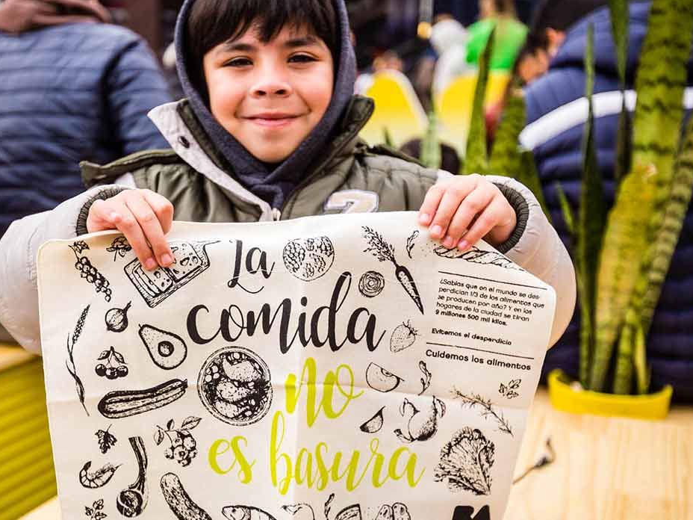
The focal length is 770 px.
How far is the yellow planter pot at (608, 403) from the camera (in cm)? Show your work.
Edges: (548, 388), (670, 406)
Real span ≈ 28.7 cm
Apparent span = √((670 - 548)² + (406 - 388)²) = 123 px
Depth = focal length · real span / apparent span = 770 · 28.7 / 123 = 179.7 cm
